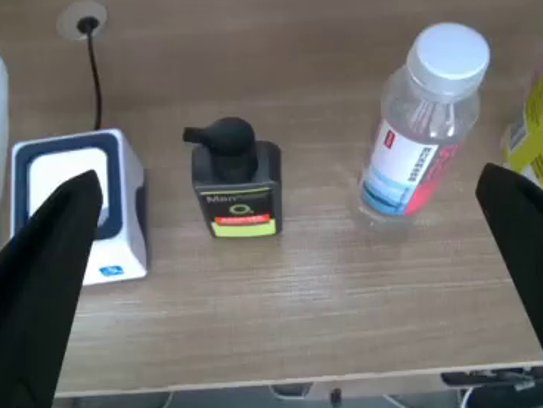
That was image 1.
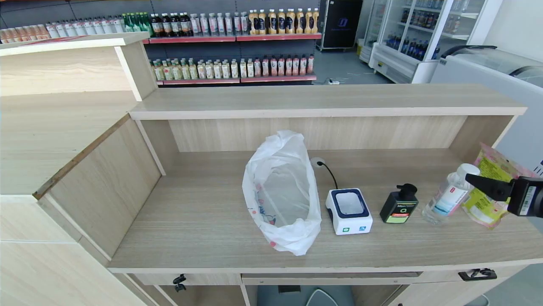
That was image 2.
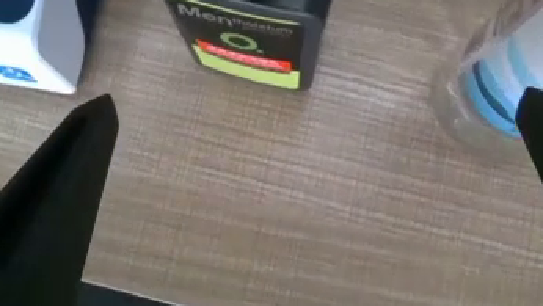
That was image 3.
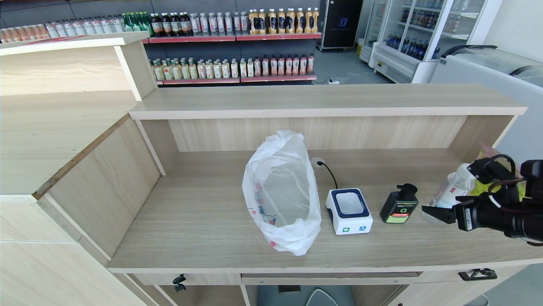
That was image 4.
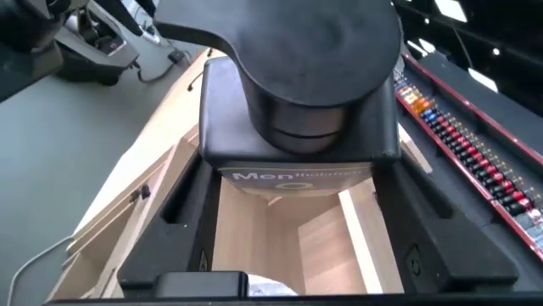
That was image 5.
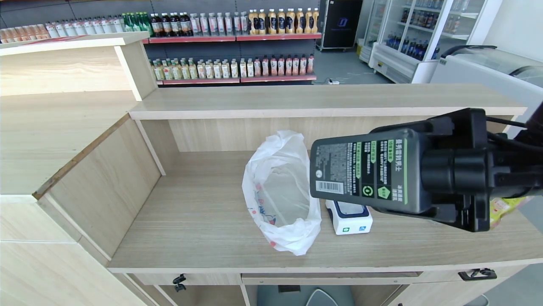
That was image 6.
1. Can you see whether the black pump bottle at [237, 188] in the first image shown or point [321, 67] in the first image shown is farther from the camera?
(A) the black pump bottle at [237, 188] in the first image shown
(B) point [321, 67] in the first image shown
B
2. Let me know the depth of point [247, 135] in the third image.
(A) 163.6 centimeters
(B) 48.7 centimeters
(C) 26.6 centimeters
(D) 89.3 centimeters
C
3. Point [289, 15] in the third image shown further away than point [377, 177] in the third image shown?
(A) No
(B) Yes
A
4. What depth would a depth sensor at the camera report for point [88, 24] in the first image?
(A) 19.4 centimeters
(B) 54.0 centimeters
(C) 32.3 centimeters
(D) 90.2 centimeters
B
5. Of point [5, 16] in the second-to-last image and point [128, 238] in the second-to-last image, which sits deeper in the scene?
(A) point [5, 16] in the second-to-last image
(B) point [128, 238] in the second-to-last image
B
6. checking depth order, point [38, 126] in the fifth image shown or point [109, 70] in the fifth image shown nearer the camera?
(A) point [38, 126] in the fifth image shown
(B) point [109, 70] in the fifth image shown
A
